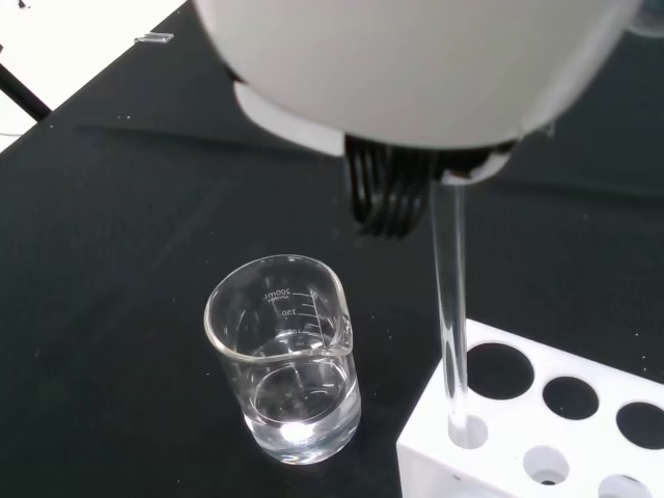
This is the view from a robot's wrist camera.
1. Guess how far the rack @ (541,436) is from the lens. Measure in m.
0.244
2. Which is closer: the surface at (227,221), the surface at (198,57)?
surface at (227,221)
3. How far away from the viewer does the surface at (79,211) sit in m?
0.535
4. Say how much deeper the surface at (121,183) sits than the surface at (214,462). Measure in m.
0.203
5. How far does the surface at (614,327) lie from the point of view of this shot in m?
0.384
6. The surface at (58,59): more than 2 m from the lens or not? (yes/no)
yes
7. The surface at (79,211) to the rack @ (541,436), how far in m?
0.426
